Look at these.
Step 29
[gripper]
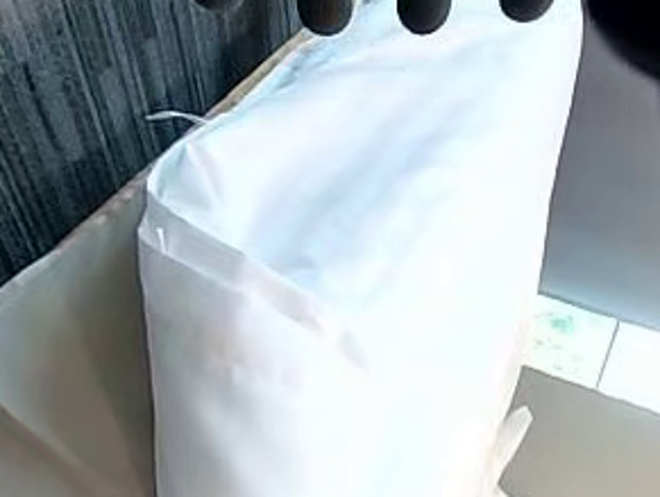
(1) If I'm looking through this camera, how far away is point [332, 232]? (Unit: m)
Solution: 0.547m.
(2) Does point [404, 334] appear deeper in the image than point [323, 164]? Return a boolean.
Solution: False
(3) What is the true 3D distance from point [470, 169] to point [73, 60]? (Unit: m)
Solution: 0.499m.
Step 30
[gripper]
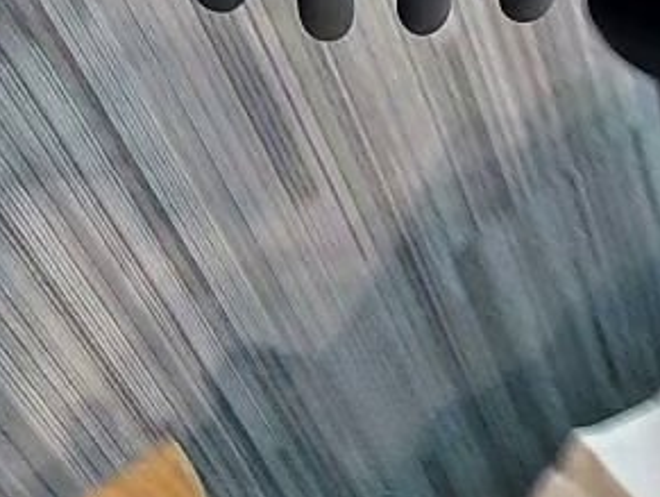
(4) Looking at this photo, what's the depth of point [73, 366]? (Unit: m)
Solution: 0.584m.
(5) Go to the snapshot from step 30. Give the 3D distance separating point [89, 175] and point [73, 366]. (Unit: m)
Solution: 0.148m.
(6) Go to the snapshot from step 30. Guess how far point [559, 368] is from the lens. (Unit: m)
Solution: 0.731m.
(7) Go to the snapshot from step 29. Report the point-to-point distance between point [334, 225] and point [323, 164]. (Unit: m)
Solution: 0.085m.
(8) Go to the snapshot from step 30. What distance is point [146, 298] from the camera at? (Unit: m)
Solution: 0.581m.
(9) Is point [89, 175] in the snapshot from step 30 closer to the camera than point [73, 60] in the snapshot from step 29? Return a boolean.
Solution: True
